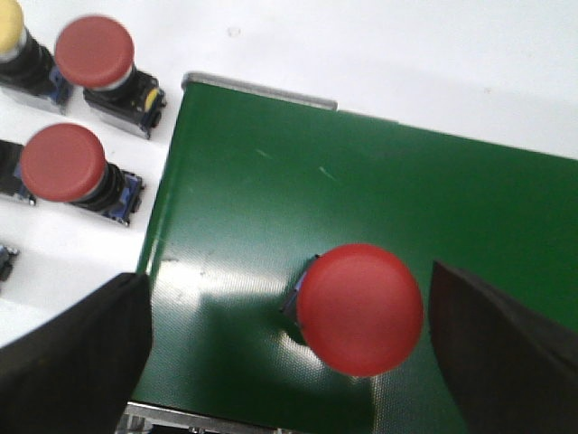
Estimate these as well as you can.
Someone told to hand over the right one of the yellow cap near [6, 32] and the red mushroom-shaped push button near [359, 307], as seen in this photo, gives the yellow cap near [6, 32]. Was that wrong?
Answer: yes
If the yellow cap near [6, 32] were nudged slightly to the right in the image, would the gap between it and the red mushroom-shaped push button near [359, 307] in the photo shrink?
Answer: yes
If the arm drove the camera straight at either of the yellow cap near [6, 32] or the red mushroom-shaped push button near [359, 307] at the same speed, which would leave less time to stop before impact?
Answer: the red mushroom-shaped push button
